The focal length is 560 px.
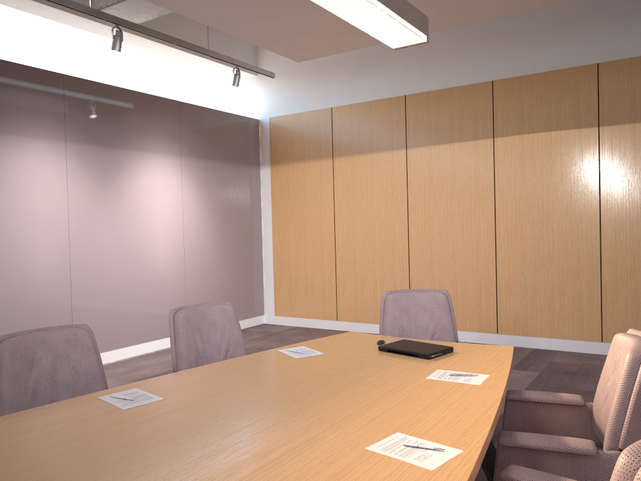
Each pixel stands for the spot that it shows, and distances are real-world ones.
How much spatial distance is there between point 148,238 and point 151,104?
158 cm

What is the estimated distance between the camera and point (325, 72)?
24.9ft

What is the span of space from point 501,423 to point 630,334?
6.16ft

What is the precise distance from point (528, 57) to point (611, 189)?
5.60ft

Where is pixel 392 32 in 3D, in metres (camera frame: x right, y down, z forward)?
(0.37, -1.07, 2.84)

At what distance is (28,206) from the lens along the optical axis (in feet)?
17.5

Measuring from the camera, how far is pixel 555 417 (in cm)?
251

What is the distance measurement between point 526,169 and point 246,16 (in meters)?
3.53

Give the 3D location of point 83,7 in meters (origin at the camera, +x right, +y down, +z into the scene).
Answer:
(-1.88, -1.85, 4.41)

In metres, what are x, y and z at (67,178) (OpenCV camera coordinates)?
(-2.58, -0.64, 5.66)

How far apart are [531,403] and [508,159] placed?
425 cm

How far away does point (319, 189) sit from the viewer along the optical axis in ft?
25.2

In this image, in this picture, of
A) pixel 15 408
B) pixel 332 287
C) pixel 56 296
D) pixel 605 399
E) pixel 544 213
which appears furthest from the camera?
pixel 332 287

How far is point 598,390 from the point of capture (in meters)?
2.38

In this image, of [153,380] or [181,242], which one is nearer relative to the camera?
[153,380]

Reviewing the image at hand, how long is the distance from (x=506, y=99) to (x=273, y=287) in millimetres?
4096

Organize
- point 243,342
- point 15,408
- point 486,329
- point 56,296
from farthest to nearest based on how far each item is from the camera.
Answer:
point 486,329 → point 56,296 → point 243,342 → point 15,408

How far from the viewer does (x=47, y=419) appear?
198 cm

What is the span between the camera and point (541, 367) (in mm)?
5389

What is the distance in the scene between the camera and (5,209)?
16.9 feet

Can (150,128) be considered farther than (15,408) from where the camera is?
Yes

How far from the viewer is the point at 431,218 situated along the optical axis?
22.3 ft

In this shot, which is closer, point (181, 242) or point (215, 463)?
point (215, 463)
